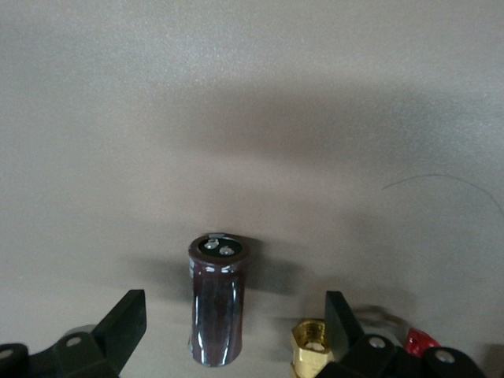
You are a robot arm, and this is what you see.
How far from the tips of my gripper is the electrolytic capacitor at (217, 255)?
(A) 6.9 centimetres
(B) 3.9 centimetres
B
